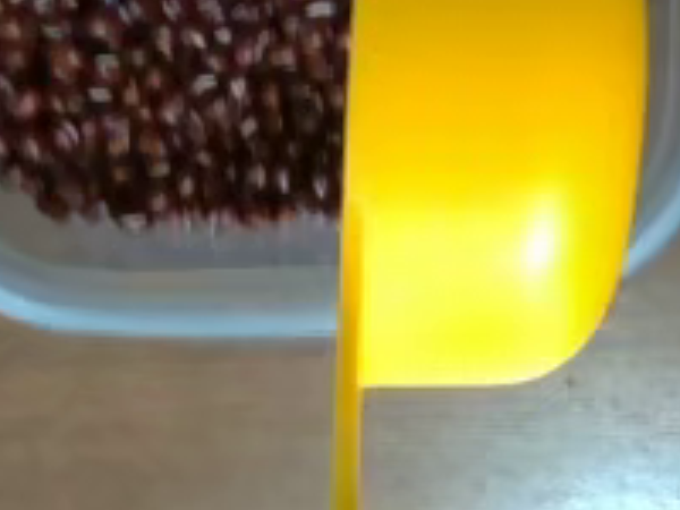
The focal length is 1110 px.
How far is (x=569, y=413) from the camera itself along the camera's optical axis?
0.989ft

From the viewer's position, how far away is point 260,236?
24.0 cm

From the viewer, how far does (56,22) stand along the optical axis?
0.736 feet

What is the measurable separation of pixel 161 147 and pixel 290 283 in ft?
0.155

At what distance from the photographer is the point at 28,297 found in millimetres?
207

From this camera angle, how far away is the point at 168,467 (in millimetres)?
296

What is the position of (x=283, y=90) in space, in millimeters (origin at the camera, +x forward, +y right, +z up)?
(240, -12, 36)

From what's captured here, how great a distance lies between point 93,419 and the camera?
29.2cm

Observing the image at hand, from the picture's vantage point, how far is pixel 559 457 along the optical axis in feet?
0.998

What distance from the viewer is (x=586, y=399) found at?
30.1 centimetres

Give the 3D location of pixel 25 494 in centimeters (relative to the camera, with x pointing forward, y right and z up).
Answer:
(29.5, -8.4, -6.4)

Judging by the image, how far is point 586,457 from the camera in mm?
305

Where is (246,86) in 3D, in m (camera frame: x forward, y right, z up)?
(0.238, -0.020, 0.036)
